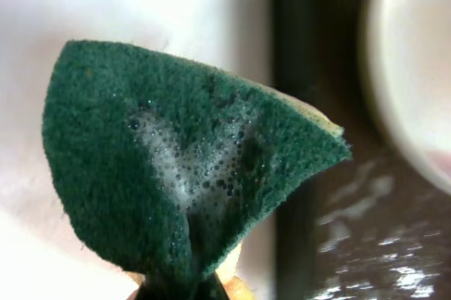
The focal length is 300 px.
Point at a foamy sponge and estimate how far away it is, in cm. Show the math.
Location: (164, 158)
Opposite edges: (43, 120), (274, 208)
Span in pixels = sqrt((274 - 43)**2 + (208 - 120)**2) = 247 px
Physical span ~ 6.8 cm
Depth = focal length * physical span / span in pixels = 300 * 6.8 / 247 = 8.3 cm
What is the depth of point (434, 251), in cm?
17.4
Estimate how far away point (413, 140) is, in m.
0.165
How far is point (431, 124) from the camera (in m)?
0.169
